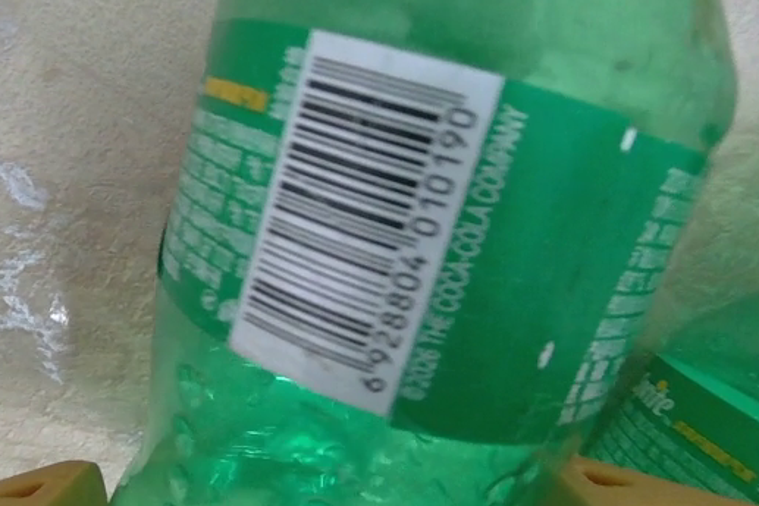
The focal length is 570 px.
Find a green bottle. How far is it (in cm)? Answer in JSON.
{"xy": [426, 261], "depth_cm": 5.9}
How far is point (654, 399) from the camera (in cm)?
11.1
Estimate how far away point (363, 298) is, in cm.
6.0
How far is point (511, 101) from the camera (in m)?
0.05
